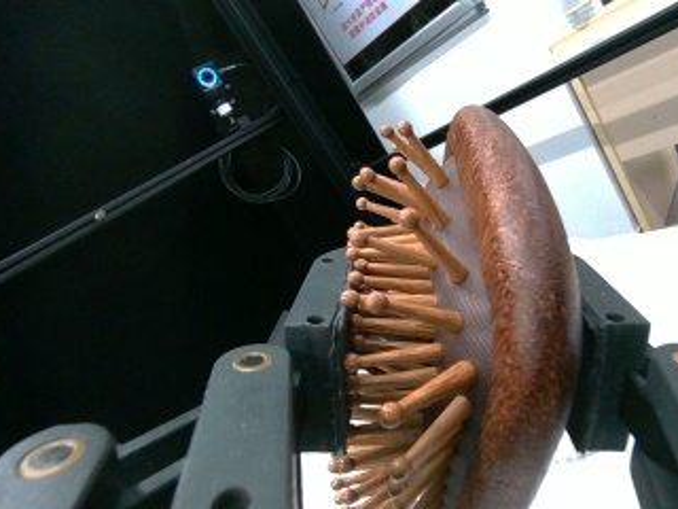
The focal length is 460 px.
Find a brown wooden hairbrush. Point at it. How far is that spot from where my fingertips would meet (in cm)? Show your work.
Where the fingertips would meet: at (439, 289), depth ≈ 11.2 cm
Brown wooden hairbrush: at (462, 295), depth ≈ 8.6 cm
Forward = object depth - fingertip depth = 8.6 - 11.2 = -2.6 cm
Right of the fingertips ≈ 0.2 cm
Down from the fingertips ≈ -0.1 cm
Distance = √(forward² + right² + down²) = √((-2.6)² + 0.2² + (-0.1)²) = 2.6 cm
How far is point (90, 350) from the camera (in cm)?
116.5
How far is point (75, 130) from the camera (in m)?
1.196
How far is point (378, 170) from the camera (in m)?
1.521
